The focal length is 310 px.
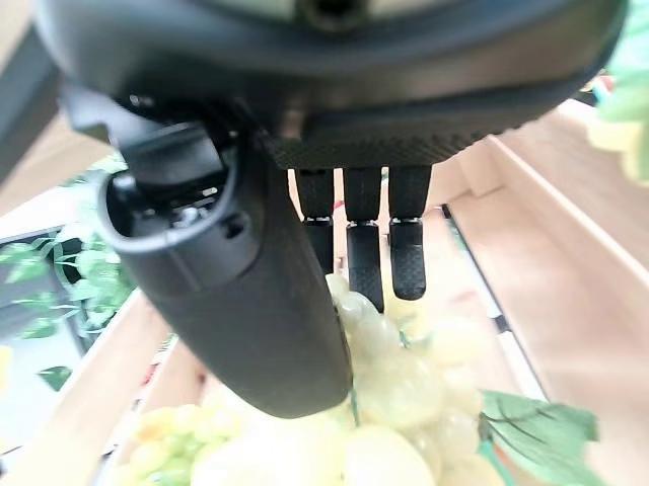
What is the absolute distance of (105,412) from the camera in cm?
30.0

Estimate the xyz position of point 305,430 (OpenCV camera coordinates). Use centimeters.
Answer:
(-0.6, 6.7, 11.2)

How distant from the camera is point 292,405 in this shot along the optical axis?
86mm

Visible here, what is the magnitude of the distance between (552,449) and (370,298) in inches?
4.68

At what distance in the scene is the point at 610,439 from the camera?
14.4 cm

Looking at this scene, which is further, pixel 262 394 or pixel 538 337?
pixel 538 337

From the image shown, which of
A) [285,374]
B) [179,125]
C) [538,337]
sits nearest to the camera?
[179,125]

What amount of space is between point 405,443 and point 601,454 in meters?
0.12

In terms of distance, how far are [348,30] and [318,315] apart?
0.05 meters

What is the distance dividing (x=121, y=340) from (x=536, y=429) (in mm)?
390

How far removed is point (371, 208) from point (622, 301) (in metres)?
0.17

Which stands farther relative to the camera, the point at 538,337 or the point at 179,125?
the point at 538,337

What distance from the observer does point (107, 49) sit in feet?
0.13

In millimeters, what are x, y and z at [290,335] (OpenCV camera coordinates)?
(-7, 19, 68)

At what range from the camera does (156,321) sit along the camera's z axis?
0.39 metres

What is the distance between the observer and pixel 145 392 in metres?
0.34

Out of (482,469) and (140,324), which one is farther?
(140,324)

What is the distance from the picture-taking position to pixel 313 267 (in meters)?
0.07

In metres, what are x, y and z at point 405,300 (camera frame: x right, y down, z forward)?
(0.043, 0.025, 0.155)

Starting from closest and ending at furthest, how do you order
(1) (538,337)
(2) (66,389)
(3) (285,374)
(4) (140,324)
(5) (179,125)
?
1. (5) (179,125)
2. (3) (285,374)
3. (1) (538,337)
4. (2) (66,389)
5. (4) (140,324)

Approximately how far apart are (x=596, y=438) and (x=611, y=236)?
116mm

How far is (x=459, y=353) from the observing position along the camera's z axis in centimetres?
12.2

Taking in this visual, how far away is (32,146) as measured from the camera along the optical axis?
12.7cm
